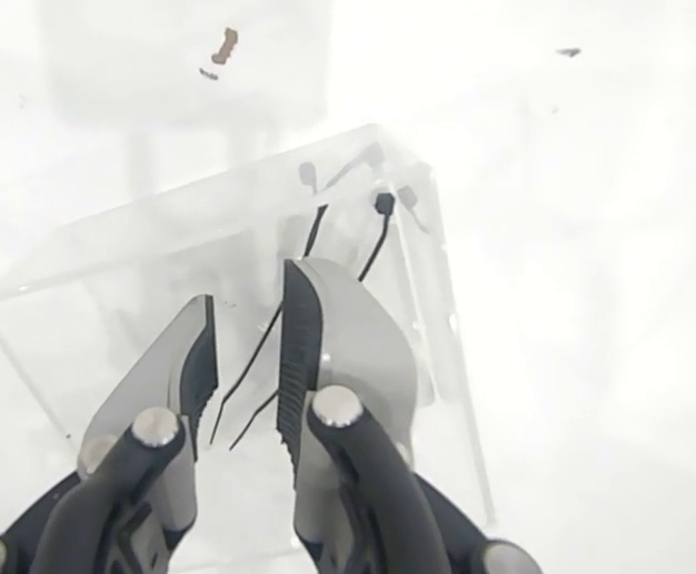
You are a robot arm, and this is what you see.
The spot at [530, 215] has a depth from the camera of 0.14 meters.
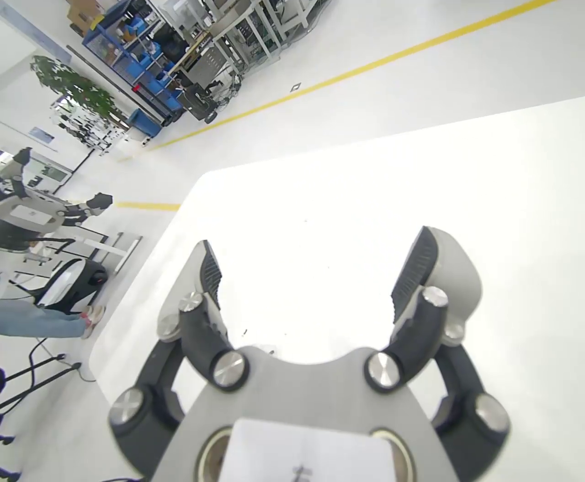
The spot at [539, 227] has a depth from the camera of 0.21 meters.
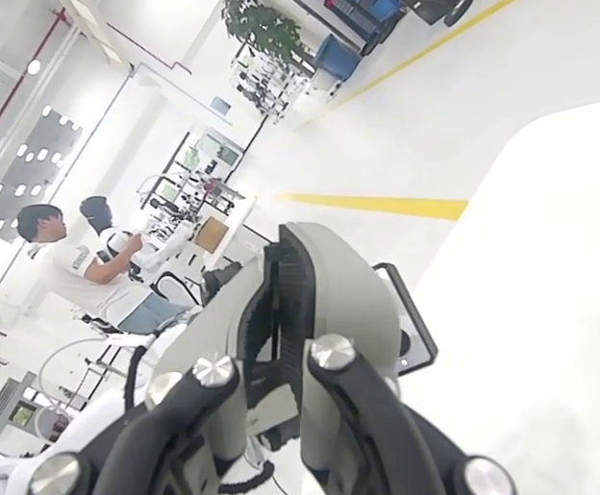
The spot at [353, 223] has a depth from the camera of 2.94 meters.
